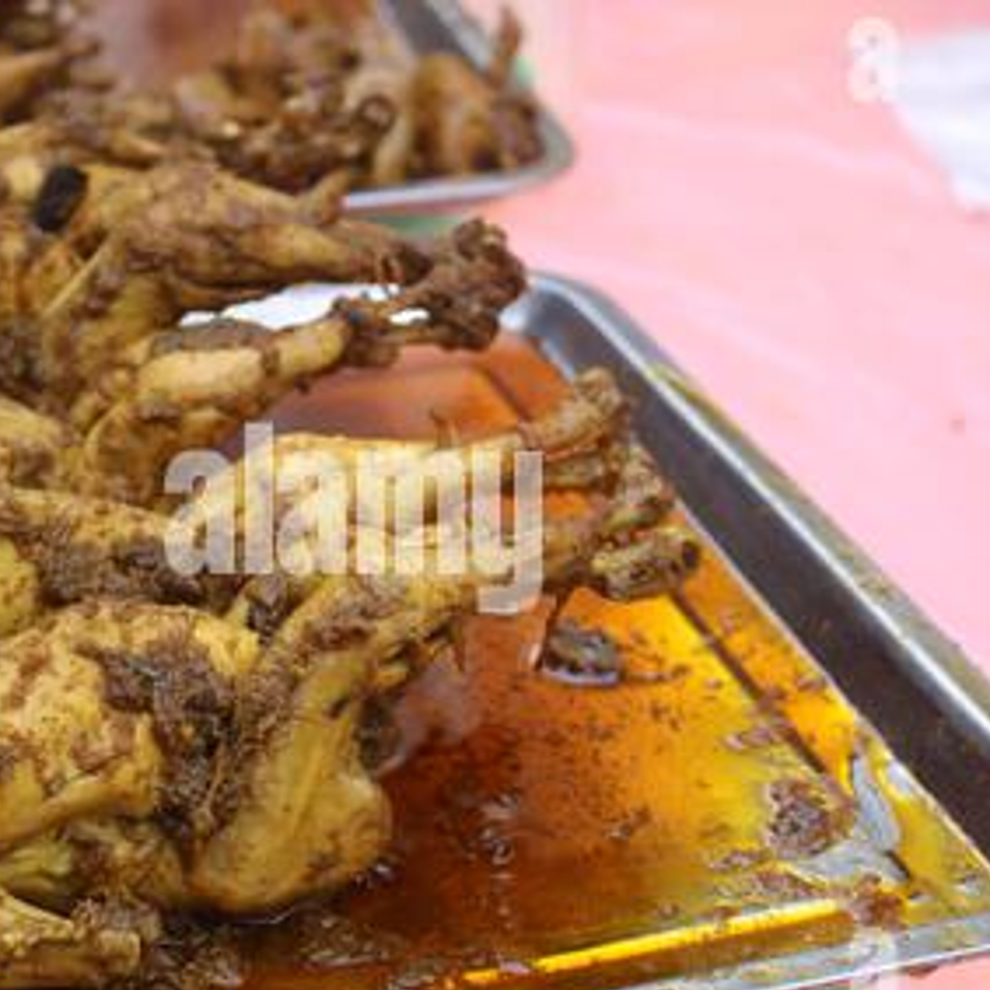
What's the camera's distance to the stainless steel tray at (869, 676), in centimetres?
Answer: 89.8 centimetres
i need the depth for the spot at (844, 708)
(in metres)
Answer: 0.899 metres
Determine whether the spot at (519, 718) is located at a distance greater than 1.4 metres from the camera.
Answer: No
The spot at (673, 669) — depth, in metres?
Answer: 0.917 metres
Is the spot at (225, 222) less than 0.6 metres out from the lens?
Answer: No
